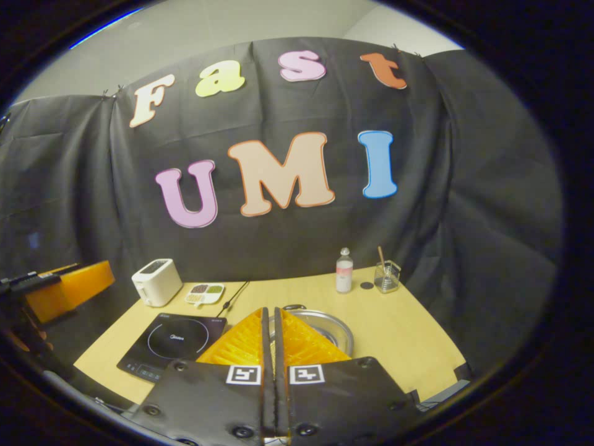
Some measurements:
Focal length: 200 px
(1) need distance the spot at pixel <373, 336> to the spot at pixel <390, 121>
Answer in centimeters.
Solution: 88.3 cm
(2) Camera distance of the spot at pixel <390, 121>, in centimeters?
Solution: 66.6 cm
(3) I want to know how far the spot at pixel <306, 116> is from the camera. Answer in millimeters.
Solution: 658 mm
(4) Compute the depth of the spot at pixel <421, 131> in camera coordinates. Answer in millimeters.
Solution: 659 mm
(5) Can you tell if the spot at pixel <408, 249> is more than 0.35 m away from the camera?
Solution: yes
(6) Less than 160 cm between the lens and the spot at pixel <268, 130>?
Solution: yes
